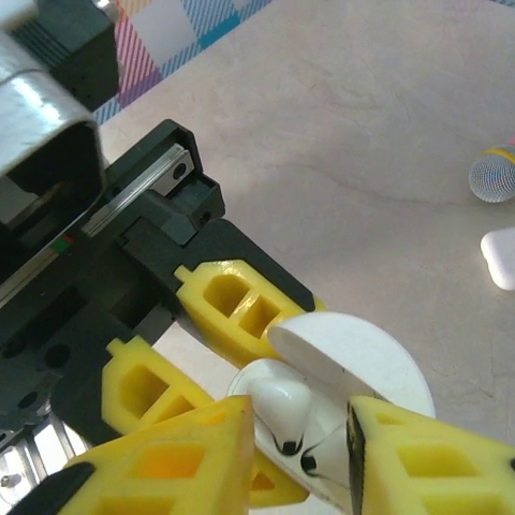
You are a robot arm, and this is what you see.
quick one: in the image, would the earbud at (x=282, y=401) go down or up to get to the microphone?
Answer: up
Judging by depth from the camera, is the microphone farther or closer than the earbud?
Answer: farther
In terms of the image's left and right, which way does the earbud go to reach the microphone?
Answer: right
